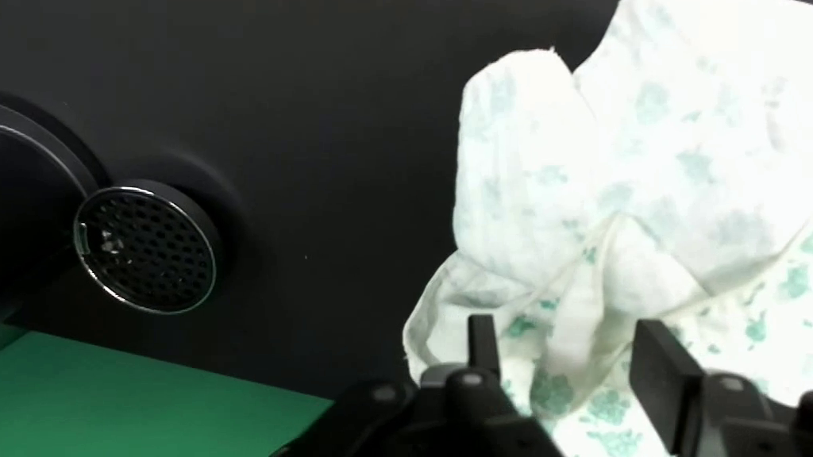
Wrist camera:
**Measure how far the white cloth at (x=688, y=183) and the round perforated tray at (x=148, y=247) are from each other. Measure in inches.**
12.7 inches

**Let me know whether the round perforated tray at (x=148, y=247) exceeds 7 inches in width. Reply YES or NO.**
NO

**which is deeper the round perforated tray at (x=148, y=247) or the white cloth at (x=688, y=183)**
the round perforated tray

